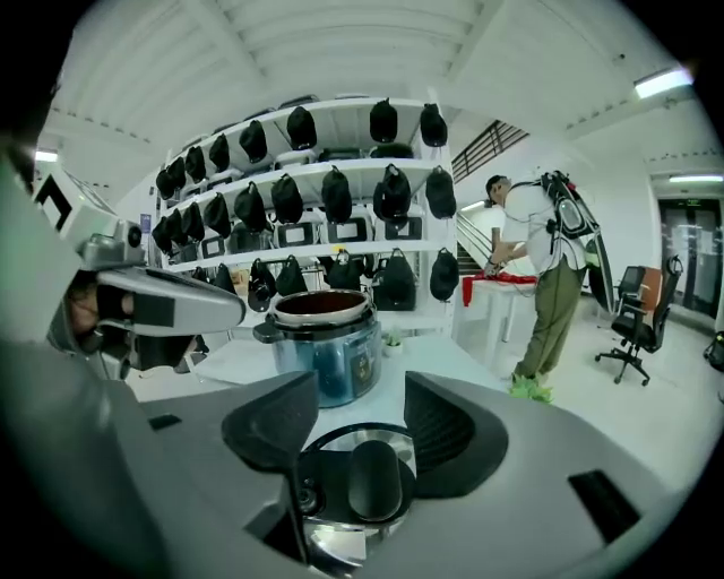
Prompt: What is the depth value of the surface at <220, 353>? Tell me briefly.
Response: Depth: 130.0 cm.

Prompt: Compare the depth of the surface at <293, 252> and the surface at <222, 361>; which is closer to the camera? Answer in a sentence.
Response: The surface at <293, 252> is nearer the lens.

Prompt: Of the surface at <497, 273> and the surface at <473, 212>, which lies nearer to the camera? Answer in a sentence.
Response: The surface at <497, 273> is closest.

Prompt: From this vantage point, how far off is the surface at <438, 268>? Tell me briefly.
Response: About 78.6 cm from the camera.

